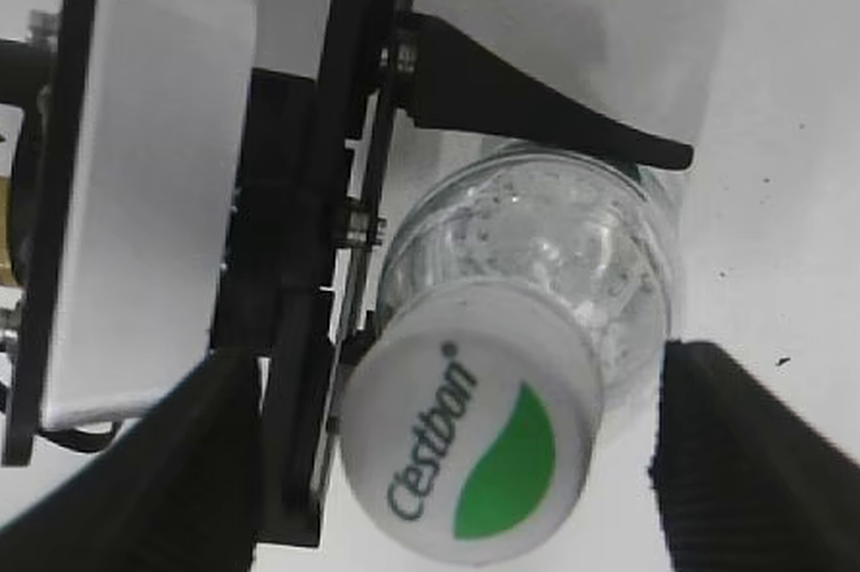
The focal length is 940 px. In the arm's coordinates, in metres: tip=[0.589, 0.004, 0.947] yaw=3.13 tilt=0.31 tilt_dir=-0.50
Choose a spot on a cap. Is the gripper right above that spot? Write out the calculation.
Cap: pixel (471, 438)
Where the gripper would land: (462, 415)
Offset right in the image ≈ 0.003 m
Offset up in the image ≈ 0.003 m
Image right, in the arm's axes = (cos(yaw), sin(yaw)) = (cos(3.13), sin(3.13)) = (-1.000, 0.012)
Image up, in the arm's axes = (-sin(yaw), cos(yaw)) = (-0.012, -1.000)
Move = offset right * image right + offset up * image up = 0.003 * (-1.000, 0.012) + 0.003 * (-0.012, -1.000) = (-0.003, -0.003) m
Target = tip + move = (0.589, 0.004) + (-0.003, -0.003) = (0.586, 0.001) m
Length of the move = sqrt((-0.003)^2 + (-0.003)^2) = 0.004 m
Lined up (within 0.02 m)? 0.004 < 0.02, so yes
